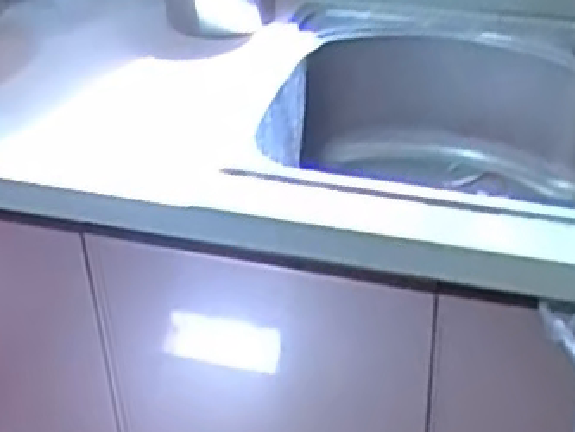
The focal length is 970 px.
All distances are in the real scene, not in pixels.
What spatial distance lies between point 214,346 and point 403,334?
0.602 m

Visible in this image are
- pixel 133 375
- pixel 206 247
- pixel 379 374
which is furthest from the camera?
pixel 133 375

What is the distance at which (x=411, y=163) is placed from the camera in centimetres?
132.5

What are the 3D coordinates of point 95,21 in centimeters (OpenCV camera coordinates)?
(-26.4, -26.8, 134.7)

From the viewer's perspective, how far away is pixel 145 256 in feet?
3.618

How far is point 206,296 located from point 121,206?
0.525 feet

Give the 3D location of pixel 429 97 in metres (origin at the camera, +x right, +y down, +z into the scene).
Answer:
(0.197, -0.165, 1.343)

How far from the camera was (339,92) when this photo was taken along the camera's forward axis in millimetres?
1347

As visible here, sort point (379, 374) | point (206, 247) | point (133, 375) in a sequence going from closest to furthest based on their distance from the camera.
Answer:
1. point (206, 247)
2. point (379, 374)
3. point (133, 375)

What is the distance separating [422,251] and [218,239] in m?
0.217

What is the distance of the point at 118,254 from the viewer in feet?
3.672

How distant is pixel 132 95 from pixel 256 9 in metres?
0.312

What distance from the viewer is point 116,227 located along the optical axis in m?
1.098

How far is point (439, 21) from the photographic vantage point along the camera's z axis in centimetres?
126.4

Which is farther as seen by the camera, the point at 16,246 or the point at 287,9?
the point at 287,9

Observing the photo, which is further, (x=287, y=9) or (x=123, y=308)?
(x=287, y=9)

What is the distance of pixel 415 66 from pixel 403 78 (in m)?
0.028

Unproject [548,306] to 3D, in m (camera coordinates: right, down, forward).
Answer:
(0.263, 0.092, 0.972)

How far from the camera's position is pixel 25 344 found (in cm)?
133.5

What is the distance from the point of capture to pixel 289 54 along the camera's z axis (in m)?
1.292

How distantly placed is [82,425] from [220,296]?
38.6 centimetres

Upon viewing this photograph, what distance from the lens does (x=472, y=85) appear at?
1.323 meters
